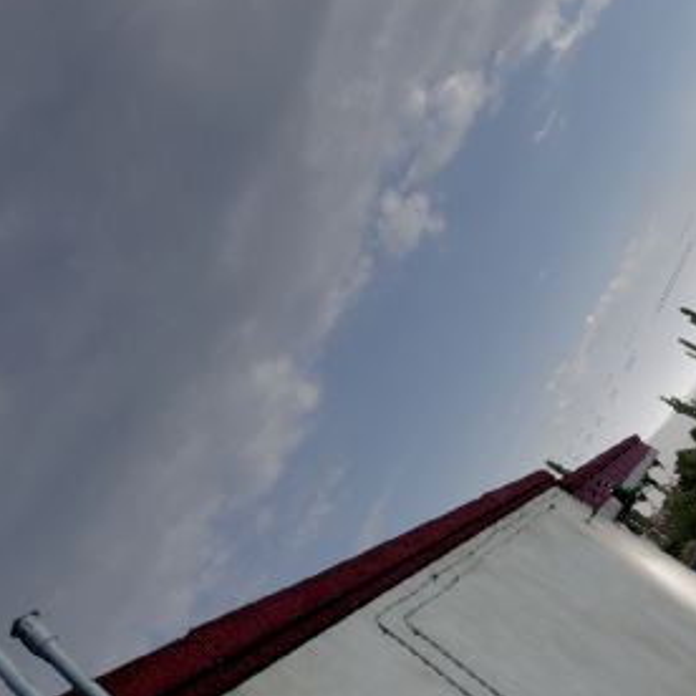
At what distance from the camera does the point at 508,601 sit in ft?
18.9

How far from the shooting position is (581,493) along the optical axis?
11.1 metres

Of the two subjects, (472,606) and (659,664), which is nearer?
(472,606)

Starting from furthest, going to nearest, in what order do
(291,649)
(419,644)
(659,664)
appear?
1. (659,664)
2. (419,644)
3. (291,649)

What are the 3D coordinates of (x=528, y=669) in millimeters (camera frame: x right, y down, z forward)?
(1060, 1917, 4877)

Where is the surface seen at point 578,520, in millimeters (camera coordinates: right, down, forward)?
(2604, 1978, 9334)

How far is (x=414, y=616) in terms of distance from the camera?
15.6 feet

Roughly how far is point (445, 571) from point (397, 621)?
1.16 metres

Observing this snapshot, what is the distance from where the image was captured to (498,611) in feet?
18.0

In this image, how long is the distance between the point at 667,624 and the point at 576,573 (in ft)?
2.92

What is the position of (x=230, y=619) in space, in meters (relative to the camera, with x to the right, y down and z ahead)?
(-0.52, 1.19, 3.53)

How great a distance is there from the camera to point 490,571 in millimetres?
6171

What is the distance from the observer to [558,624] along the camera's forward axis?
231 inches

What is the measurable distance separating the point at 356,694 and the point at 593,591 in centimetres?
400

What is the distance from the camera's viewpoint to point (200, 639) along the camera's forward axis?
328 cm

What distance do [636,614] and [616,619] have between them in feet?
1.74

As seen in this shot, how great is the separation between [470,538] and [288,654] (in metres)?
3.18

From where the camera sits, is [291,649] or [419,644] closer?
[291,649]

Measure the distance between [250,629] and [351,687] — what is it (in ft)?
1.86

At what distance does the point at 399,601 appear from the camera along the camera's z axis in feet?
15.7

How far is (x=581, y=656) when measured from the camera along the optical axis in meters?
5.50

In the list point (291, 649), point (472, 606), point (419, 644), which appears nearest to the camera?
point (291, 649)
